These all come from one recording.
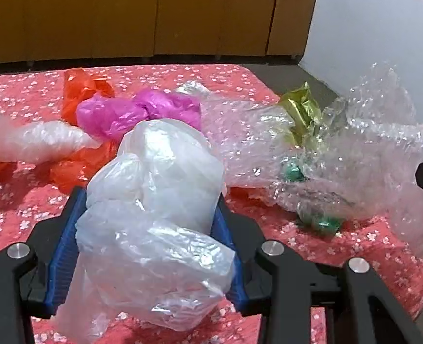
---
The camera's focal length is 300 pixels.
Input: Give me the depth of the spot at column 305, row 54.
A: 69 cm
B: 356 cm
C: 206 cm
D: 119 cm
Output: C
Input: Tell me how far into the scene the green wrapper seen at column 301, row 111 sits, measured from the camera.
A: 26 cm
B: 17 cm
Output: A
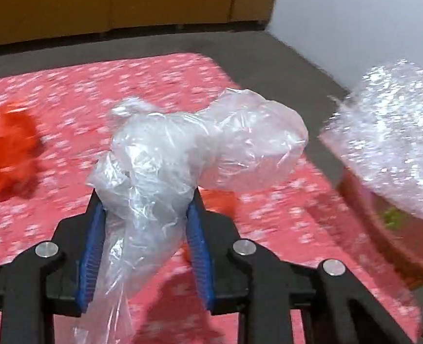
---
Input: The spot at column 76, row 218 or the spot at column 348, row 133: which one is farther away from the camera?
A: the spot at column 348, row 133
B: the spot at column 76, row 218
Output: A
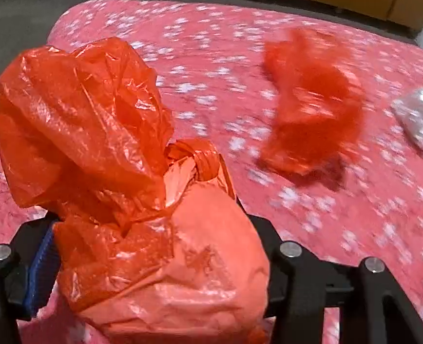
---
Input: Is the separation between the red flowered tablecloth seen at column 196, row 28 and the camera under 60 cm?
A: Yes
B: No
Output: A
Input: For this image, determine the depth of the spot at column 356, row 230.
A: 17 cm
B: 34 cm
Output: A
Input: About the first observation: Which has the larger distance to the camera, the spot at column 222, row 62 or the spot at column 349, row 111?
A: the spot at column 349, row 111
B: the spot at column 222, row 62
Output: B
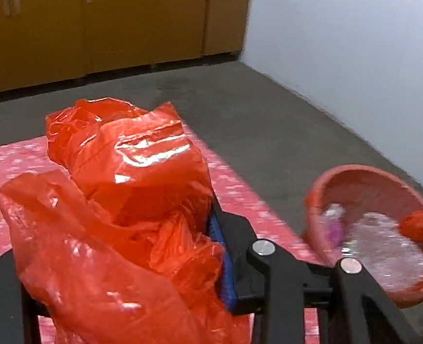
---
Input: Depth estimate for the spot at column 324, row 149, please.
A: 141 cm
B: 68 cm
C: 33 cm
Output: A
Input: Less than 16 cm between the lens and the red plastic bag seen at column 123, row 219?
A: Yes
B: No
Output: A
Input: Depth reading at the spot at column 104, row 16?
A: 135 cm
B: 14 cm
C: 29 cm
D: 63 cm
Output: A
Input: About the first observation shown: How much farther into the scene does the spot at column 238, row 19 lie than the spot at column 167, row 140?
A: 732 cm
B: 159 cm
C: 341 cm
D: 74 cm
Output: B
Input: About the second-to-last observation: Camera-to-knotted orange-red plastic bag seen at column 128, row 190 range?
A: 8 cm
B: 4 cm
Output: A
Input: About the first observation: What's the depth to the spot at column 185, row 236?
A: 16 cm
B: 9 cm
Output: B
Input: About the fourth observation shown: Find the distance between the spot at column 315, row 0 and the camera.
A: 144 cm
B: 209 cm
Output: A
